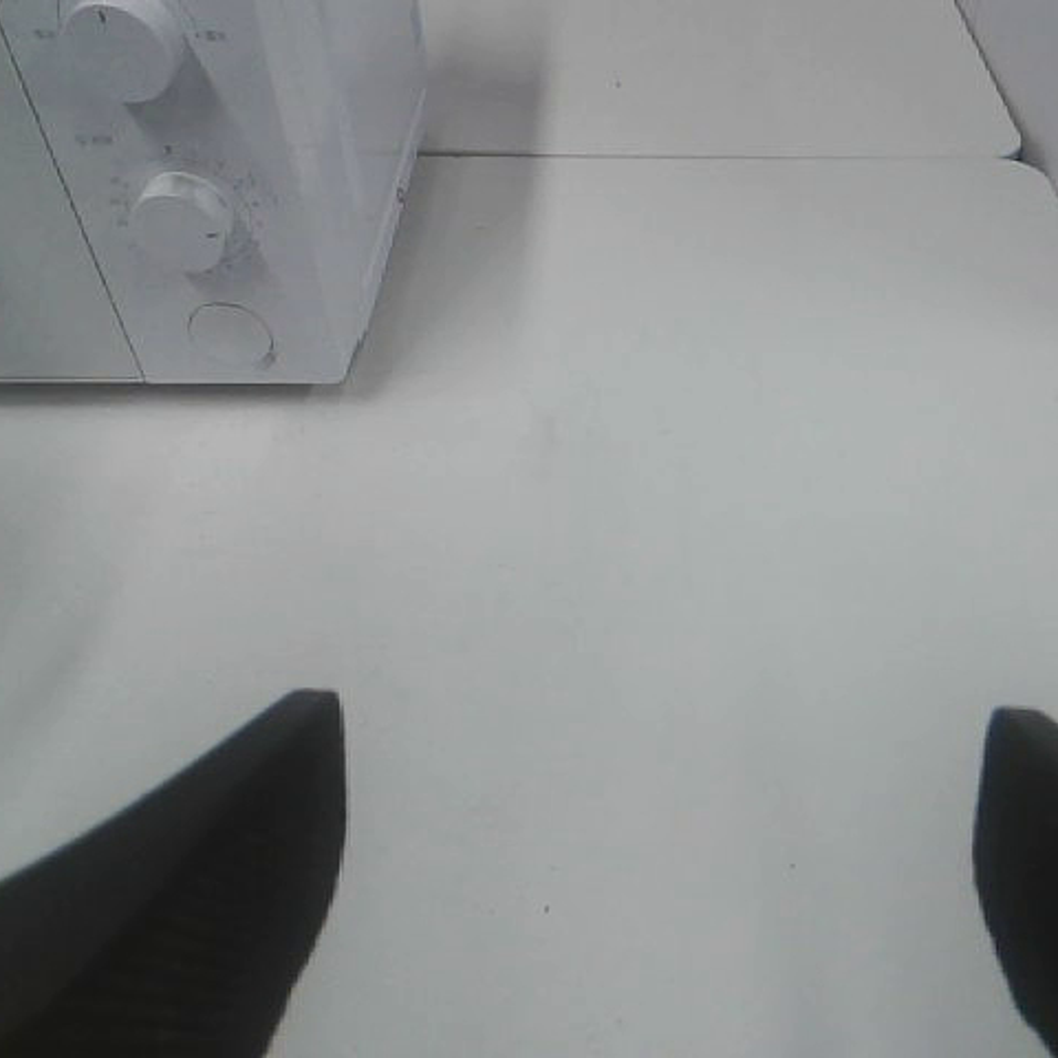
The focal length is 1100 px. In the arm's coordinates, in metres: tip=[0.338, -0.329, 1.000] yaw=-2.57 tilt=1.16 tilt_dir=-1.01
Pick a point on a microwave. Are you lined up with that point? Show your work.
Microwave: pixel (192, 179)
Spot straight below the gripper: below the picture
Error right in the picture ≈ -0.184 m
Error up in the picture ≈ 0.340 m
Picture right, in the arm's axes = (cos(yaw), sin(yaw)) = (cos(-2.57), sin(-2.57)) = (-0.841, -0.541)
Picture up, in the arm's axes = (-sin(yaw), cos(yaw)) = (0.541, -0.841)
Move = error right × picture right + error up × picture up = -0.184 × (-0.841, -0.541) + 0.340 × (0.541, -0.841) = (0.339, -0.186) m
New position = tip + move = (0.338, -0.329) + (0.339, -0.186) = (0.677, -0.515) m
Distance to move = √(0.339² + (-0.186)²) = 0.387 m
Lined up (within 0.02 m)? 0.387 ≥ 0.02, so no
